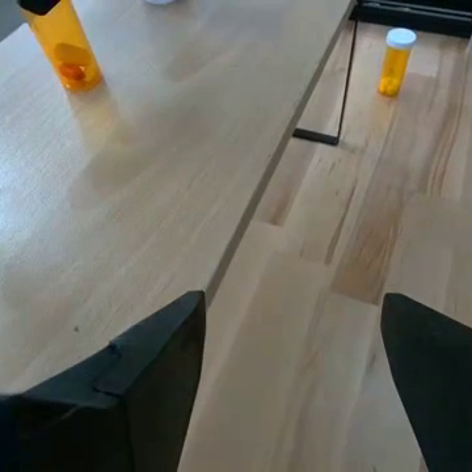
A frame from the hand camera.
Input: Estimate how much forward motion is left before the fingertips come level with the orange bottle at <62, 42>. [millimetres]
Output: Still 141 mm.
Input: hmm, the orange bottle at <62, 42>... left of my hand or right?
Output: My answer: left.
